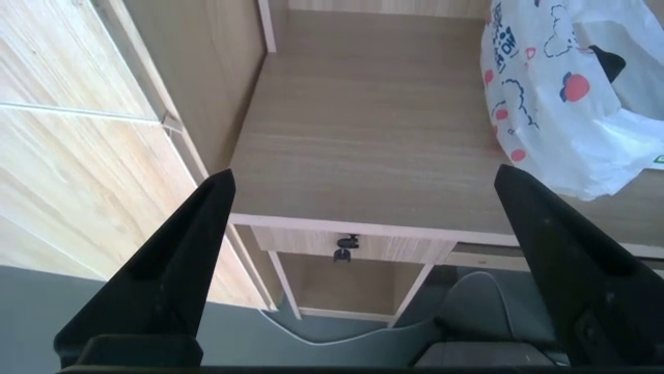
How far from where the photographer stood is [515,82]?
0.410 m

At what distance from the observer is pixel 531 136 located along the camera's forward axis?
396 millimetres

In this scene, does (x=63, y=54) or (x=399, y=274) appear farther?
(x=399, y=274)

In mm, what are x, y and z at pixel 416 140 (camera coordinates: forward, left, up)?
(486, -128, 72)

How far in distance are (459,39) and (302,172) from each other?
1.355 ft

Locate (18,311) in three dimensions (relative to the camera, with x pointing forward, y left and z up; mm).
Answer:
(1058, 940, -365)

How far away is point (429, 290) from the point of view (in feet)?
3.465

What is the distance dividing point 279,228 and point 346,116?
0.190 m

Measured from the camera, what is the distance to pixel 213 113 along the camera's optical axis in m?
0.450

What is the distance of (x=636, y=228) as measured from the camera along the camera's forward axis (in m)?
0.411

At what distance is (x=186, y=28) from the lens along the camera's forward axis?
0.362m

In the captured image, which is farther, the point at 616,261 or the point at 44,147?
the point at 44,147

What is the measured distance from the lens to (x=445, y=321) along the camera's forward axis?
100.2 centimetres

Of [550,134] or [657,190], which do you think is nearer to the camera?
[550,134]

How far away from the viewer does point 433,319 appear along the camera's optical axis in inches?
39.63

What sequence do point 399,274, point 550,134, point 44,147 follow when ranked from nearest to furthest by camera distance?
point 550,134 < point 44,147 < point 399,274

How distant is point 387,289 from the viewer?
0.953m

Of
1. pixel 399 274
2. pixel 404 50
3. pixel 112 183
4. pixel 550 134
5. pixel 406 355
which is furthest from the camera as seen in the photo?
pixel 406 355

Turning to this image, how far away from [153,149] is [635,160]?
50.9cm

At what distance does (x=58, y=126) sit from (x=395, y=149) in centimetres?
40.7

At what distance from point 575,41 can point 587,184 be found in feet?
0.491

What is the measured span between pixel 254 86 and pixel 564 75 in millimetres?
435

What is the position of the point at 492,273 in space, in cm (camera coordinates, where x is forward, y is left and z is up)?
(108.8, -53.0, -26.1)
